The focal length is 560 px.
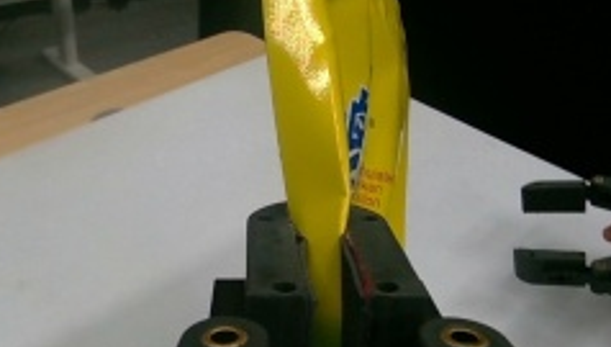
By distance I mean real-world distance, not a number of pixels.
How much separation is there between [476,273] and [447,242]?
32 millimetres

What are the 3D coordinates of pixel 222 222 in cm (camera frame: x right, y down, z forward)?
(-6.0, 3.5, 39.6)

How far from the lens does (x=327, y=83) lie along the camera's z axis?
96 millimetres

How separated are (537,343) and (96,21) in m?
2.054

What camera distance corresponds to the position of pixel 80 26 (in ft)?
6.561

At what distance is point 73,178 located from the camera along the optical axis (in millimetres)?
404

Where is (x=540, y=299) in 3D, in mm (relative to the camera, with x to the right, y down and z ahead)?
(160, 87, 391)

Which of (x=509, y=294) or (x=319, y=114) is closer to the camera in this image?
(x=319, y=114)

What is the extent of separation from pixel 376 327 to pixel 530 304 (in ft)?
1.136

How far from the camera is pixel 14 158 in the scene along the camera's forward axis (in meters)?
0.413

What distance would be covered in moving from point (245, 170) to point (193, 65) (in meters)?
0.211

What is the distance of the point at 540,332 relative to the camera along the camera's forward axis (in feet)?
1.202

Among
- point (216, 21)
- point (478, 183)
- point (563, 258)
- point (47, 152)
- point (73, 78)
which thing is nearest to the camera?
point (563, 258)

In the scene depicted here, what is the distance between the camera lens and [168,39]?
2051 millimetres

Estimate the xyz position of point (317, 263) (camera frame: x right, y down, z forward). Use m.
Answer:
(0.002, 0.015, 0.094)

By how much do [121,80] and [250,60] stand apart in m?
0.149

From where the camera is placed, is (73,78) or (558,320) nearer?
(558,320)

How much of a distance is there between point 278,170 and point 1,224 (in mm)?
210

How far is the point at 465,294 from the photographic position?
38.3 cm

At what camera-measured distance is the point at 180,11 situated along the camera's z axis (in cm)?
227.7

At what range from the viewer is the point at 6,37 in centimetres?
185.0

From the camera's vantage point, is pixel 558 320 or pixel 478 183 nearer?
pixel 558 320

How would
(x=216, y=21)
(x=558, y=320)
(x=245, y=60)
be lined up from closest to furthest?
(x=558, y=320), (x=245, y=60), (x=216, y=21)
